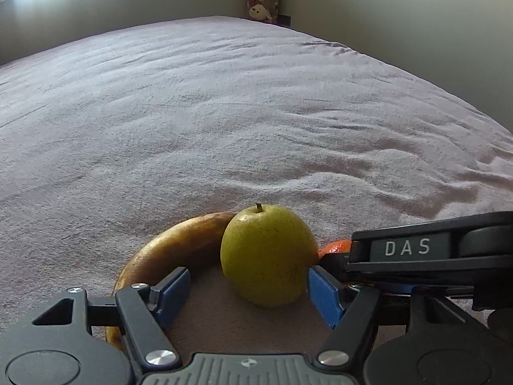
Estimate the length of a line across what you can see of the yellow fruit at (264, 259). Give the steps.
True span ~ 6.1 cm
Endpoints: (248, 300), (286, 208)
Apparent span = sqrt((286 - 248)**2 + (300 - 208)**2) = 100 px
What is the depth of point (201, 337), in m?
0.174
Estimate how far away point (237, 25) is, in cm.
106.2
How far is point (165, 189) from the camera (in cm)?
27.4
